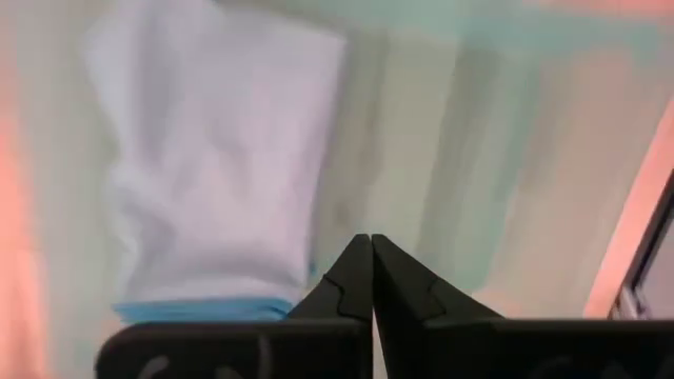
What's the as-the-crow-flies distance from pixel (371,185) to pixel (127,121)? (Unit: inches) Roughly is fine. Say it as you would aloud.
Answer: Five inches
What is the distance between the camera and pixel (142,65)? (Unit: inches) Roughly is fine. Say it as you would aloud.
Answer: Seven inches
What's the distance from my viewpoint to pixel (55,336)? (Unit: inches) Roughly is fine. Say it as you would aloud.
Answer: Eight inches
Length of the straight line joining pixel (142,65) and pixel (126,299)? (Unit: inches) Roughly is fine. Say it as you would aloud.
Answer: Five inches
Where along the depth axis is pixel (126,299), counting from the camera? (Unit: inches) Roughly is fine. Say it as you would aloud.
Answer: Eight inches
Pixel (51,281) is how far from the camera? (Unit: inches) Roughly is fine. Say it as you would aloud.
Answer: Eight inches
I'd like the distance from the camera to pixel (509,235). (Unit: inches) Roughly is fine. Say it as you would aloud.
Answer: Nine inches
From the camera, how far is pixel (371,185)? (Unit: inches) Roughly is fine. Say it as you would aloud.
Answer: Eight inches
